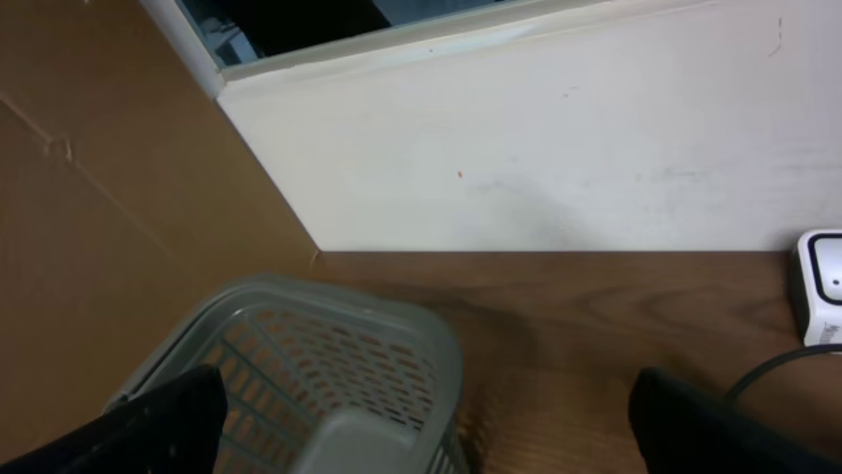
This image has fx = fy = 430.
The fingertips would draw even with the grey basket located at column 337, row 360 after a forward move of 29.8cm.
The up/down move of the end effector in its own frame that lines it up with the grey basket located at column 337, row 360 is 26.1cm down.
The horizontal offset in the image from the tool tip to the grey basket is 9.7cm to the left.
